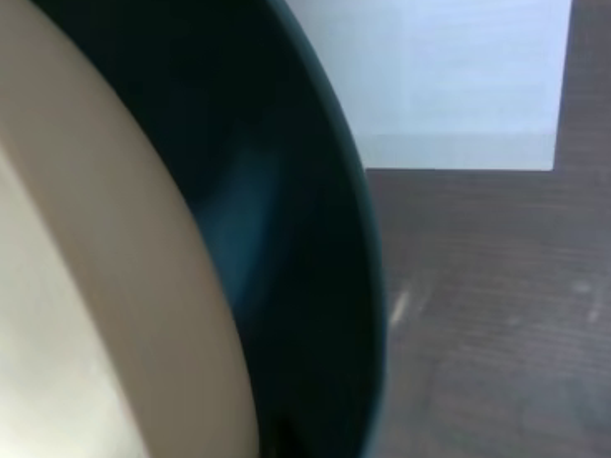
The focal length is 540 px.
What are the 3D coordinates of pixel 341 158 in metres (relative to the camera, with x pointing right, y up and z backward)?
(0.009, 0.019, -0.148)

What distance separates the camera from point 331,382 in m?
0.166

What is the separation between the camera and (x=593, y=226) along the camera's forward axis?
0.131 metres

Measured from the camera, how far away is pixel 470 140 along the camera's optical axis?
13.4 centimetres

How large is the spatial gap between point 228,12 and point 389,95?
0.050 metres

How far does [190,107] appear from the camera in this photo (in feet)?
0.505

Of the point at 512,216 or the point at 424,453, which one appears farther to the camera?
the point at 424,453

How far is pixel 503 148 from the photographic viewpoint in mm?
132

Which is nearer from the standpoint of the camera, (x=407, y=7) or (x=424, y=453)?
(x=407, y=7)

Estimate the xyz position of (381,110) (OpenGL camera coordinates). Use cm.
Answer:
(1.8, 2.9, -13.9)

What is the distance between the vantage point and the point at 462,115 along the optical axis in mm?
133

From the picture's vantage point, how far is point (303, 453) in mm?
77

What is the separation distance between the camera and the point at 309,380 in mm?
167

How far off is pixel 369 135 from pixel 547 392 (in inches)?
3.09

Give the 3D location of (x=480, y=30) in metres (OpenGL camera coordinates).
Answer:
(0.038, 0.044, -0.128)

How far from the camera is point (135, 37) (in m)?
0.153

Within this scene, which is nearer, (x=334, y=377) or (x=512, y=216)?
(x=512, y=216)

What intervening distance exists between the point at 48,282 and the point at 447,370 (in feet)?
0.350

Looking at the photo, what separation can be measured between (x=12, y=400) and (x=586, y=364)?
5.75 inches

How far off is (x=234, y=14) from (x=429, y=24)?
0.168 feet

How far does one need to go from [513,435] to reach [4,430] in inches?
5.44
